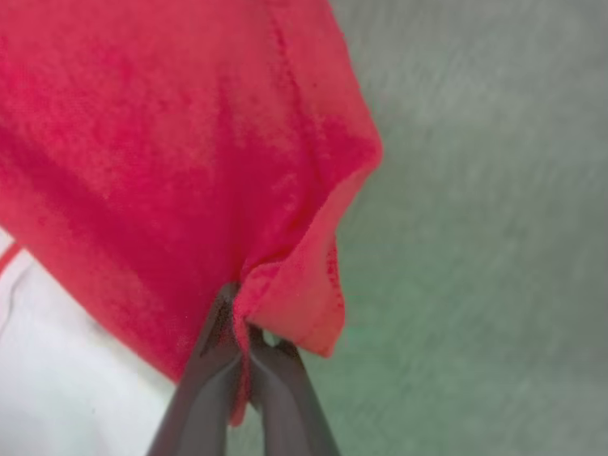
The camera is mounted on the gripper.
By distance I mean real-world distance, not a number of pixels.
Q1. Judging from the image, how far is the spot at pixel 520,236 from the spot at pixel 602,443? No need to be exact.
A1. 7 cm

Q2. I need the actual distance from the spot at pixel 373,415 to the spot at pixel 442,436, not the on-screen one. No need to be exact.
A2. 2 cm

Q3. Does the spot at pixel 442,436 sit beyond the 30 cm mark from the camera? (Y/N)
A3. N

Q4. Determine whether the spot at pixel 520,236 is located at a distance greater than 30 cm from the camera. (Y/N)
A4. N

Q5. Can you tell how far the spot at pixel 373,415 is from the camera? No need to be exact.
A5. 13 cm

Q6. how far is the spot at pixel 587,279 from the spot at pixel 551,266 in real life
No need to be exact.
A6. 1 cm

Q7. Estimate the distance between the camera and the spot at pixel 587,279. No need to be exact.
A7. 13 cm

